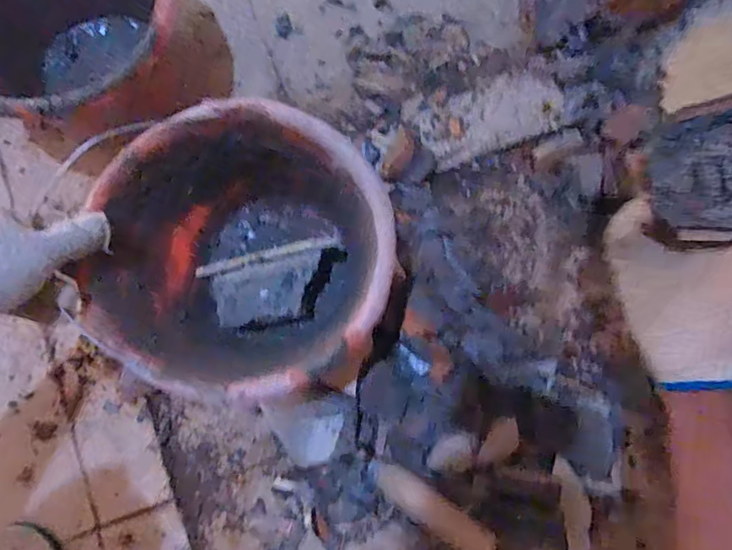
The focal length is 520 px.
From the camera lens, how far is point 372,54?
606 millimetres

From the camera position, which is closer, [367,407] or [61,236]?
[61,236]

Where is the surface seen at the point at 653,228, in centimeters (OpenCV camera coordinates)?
(21.1, -3.4, 37.9)

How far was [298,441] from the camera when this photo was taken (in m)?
0.512

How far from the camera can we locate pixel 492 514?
0.519m

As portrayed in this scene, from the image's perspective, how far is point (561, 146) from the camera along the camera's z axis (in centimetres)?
57.7

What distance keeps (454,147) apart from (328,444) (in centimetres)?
34.8

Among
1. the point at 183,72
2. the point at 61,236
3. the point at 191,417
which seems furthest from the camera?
the point at 183,72

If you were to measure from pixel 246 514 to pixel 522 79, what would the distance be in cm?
56.0

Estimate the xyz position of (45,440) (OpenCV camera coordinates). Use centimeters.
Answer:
(-32.9, 17.0, 53.1)

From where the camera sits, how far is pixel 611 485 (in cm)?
52.2

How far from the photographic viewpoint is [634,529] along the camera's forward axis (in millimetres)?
516

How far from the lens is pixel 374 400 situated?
1.721ft

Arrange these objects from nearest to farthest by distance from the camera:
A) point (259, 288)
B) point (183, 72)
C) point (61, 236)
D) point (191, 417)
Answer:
point (61, 236) < point (259, 288) < point (191, 417) < point (183, 72)

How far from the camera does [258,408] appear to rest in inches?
21.49

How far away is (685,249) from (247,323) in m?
0.369

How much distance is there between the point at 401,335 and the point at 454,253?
0.106 m

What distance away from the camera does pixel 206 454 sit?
1.776ft

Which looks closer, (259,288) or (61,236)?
(61,236)

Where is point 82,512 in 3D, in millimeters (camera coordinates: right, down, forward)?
(-282, 236, 513)

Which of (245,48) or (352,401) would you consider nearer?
(352,401)

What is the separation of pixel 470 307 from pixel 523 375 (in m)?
0.088

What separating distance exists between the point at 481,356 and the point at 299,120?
296 mm
